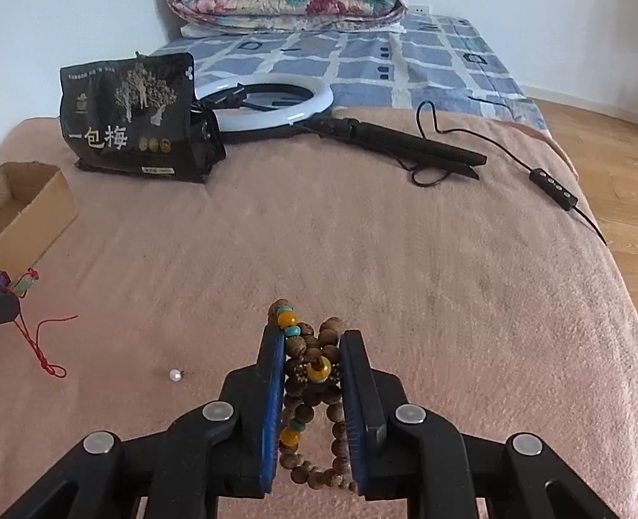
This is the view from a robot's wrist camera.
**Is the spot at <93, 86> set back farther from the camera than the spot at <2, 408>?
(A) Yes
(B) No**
(A)

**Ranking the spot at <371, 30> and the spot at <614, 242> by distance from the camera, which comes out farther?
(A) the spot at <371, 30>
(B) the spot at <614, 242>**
(A)

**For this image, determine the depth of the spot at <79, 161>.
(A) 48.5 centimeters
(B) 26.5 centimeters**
(A)

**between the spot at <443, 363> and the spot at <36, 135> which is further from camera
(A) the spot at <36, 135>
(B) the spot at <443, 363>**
(A)

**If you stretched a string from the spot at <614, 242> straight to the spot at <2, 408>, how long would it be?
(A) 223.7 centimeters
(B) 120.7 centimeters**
(B)

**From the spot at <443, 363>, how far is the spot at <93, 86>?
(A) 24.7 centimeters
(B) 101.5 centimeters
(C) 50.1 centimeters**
(C)

